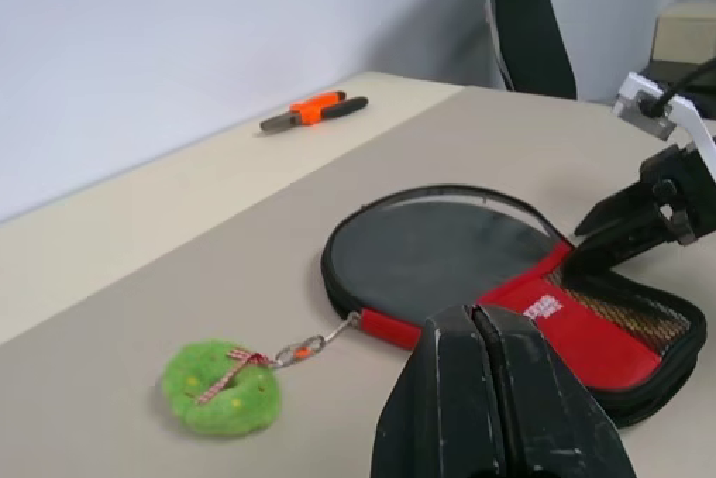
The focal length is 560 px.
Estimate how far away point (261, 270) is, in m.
0.44
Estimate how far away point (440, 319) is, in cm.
8.7
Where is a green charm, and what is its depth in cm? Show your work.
Pixel: (245, 406)
Edge pixels: (162, 387), (278, 387)
Size in pixels = 278 - 162 = 116 px
True size ~ 6.7 cm
Distance = focal length * true size / size in pixels = 560 * 6.7 / 116 = 32.3 cm
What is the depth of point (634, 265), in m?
0.41
